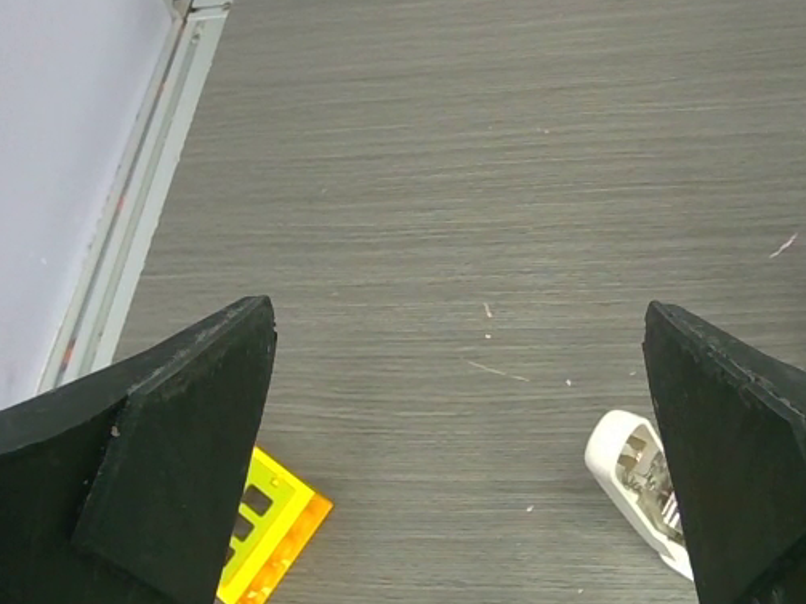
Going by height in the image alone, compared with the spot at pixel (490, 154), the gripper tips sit lower.
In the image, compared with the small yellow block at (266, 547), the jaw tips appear higher.
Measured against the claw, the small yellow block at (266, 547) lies left.
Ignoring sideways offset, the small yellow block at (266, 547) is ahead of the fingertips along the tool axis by 1.7 cm.
